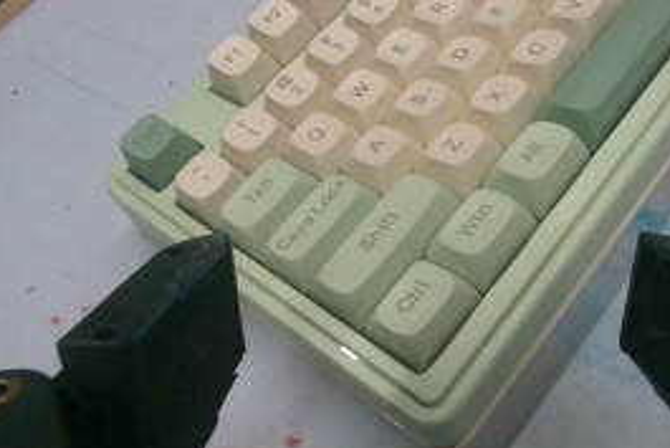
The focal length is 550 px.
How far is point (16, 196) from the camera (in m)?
0.24
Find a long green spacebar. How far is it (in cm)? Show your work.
Pixel: (600, 89)
Opposite edges: (599, 38), (651, 78)
Apparent size = √((651 - 599)² + (78 - 38)²) = 66 px
Actual size ≈ 1.7 cm
Distance from the camera = focal length · actual size / apparent size = 550 · 1.7 / 66 = 14.2 cm
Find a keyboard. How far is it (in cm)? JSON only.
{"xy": [420, 145], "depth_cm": 14.8}
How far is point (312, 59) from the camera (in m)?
0.17
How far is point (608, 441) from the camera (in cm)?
12.4
